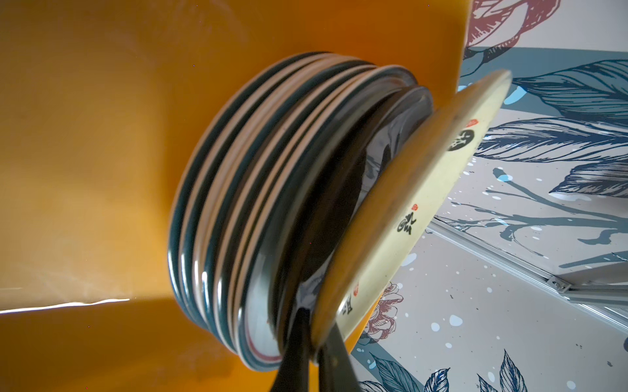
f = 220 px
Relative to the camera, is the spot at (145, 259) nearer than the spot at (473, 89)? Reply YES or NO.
NO

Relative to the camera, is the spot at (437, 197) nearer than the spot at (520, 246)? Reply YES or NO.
YES

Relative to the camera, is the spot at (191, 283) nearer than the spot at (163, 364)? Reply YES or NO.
YES

